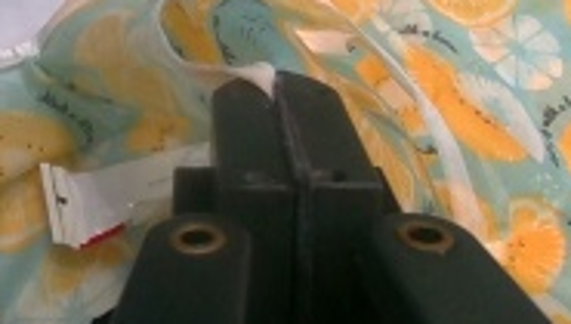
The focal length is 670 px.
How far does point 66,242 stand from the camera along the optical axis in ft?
0.741

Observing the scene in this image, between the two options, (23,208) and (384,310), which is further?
(23,208)

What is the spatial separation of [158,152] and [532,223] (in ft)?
0.474

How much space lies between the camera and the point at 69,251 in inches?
9.28

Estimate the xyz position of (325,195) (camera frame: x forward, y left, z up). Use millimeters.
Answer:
(81, -4, -4)

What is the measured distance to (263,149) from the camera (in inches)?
3.60

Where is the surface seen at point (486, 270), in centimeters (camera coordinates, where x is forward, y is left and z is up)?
(7.1, -2.0, -1.1)

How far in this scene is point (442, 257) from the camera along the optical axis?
0.072 m

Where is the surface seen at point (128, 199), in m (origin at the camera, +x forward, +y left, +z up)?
(0.234, 0.056, -0.013)

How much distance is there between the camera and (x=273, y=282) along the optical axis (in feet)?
0.273

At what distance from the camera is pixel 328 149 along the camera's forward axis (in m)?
0.090

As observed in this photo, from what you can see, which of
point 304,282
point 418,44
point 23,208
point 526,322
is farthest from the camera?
point 418,44

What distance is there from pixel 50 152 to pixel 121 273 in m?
0.051

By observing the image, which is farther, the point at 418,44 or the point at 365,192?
the point at 418,44

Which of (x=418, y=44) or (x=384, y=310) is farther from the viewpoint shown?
(x=418, y=44)

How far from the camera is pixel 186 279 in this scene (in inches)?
2.59

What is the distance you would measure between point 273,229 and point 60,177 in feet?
0.567

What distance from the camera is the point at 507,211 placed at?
0.886 ft

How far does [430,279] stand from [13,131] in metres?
0.200

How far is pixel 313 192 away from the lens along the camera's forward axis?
0.264 ft

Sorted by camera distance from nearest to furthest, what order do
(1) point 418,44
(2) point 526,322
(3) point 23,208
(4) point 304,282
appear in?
(2) point 526,322 → (4) point 304,282 → (3) point 23,208 → (1) point 418,44
